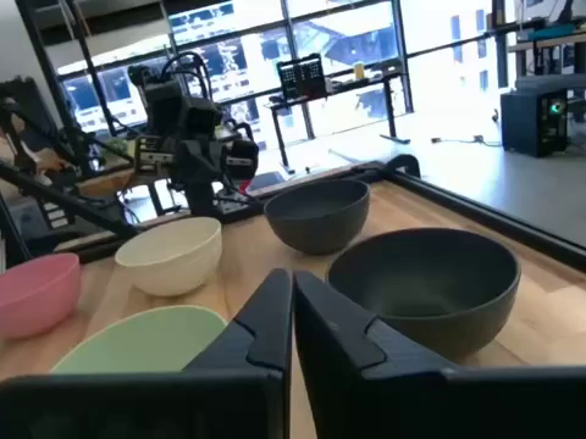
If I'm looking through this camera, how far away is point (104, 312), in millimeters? It's 527 mm away.
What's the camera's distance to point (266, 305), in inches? About 3.2 in from the camera.
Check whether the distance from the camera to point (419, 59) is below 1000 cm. yes
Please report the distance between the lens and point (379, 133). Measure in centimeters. Maybe 463.7 cm.
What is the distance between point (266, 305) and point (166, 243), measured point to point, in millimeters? approx 565 mm
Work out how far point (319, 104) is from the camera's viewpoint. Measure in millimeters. 4638 mm from the camera.
